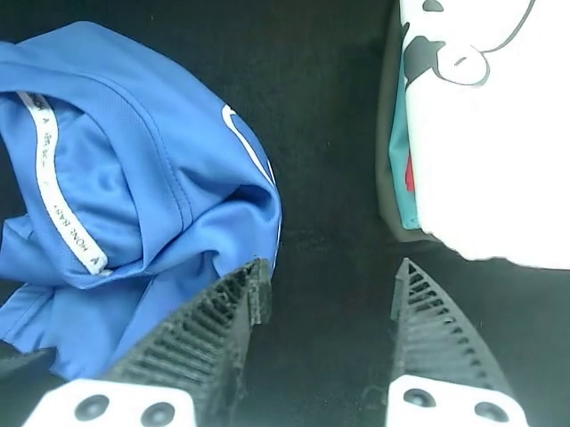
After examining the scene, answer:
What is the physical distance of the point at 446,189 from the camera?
0.18 m

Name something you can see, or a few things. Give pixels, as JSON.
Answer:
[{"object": "blue shirt", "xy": [134, 177]}]

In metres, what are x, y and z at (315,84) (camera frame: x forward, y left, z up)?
(0.264, -0.023, 0.080)

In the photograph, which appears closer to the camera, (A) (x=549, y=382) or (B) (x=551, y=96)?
(B) (x=551, y=96)

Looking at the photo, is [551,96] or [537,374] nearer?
[551,96]

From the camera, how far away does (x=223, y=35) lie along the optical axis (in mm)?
269

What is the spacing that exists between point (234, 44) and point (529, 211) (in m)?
0.20

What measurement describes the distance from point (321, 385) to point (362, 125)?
0.559 ft

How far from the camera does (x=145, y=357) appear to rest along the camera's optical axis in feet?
0.29

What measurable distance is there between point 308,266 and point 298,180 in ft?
0.19

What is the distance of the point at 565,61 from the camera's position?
0.635 feet

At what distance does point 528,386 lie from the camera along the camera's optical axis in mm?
255

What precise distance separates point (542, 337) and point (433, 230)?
135 mm

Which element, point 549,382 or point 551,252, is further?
point 549,382

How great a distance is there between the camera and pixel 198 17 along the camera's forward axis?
270mm

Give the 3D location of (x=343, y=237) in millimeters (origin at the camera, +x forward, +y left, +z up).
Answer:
(262, -41, -20)

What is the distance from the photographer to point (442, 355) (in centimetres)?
8.9

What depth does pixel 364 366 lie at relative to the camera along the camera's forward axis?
0.857 ft
